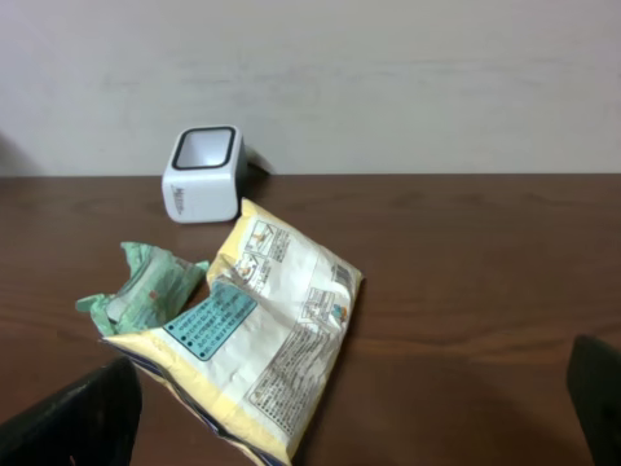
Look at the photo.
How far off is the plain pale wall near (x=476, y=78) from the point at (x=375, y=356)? 14.8 inches
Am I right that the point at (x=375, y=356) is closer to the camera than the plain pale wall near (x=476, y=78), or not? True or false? true
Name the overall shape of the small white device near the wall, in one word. Cube
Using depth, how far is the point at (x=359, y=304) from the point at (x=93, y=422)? 11.8 inches
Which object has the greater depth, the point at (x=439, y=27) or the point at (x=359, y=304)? the point at (x=439, y=27)
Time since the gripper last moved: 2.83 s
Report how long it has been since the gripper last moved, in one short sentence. The gripper last moved 2.83 seconds ago.
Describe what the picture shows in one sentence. A yellow and white printed packet, a small green wrapped item and a small white device sit on a dark brown wooden table in front of a pale wall, with dark gripper fingers at the edges.
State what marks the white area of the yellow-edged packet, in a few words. Printed text and small pictures
